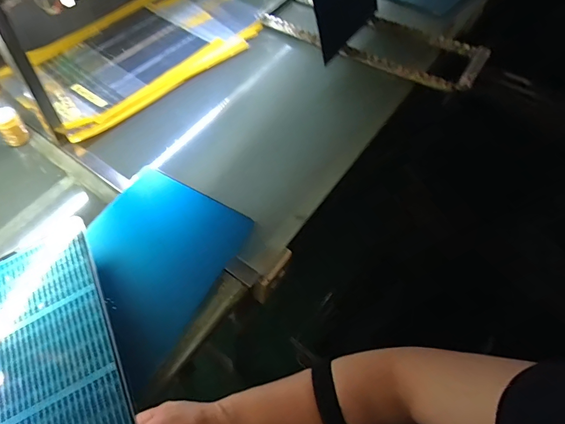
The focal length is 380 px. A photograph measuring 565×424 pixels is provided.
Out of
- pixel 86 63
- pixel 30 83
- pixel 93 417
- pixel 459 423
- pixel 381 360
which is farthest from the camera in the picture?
pixel 86 63

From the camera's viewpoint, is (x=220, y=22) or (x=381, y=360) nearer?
(x=381, y=360)

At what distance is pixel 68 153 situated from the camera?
73.1 cm

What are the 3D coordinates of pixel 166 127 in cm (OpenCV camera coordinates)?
(-34.1, -24.4, 106.0)

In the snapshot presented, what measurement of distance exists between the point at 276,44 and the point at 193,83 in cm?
25.1

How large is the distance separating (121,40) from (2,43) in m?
0.460

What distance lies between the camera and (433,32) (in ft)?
3.475

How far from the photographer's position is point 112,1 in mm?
1788

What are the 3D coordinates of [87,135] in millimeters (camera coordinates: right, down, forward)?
(-430, -168, 774)

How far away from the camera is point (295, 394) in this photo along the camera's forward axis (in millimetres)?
409

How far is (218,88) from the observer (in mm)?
1110

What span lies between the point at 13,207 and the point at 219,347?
0.699 meters

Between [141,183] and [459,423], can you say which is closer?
[459,423]

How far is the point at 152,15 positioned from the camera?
106.6 centimetres

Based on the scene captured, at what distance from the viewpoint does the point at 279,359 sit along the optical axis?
115.3 cm

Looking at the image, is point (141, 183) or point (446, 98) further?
point (446, 98)

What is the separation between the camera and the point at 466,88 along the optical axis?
0.934 meters

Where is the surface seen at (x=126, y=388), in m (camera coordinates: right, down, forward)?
(-0.201, 0.225, 0.461)

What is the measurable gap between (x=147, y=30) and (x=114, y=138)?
1.159 ft

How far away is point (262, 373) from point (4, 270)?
0.790m

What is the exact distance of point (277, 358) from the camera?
1155 mm

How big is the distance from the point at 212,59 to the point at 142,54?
184mm

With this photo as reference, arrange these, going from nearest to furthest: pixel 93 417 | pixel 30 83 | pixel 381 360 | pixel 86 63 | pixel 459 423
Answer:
pixel 459 423
pixel 381 360
pixel 93 417
pixel 30 83
pixel 86 63
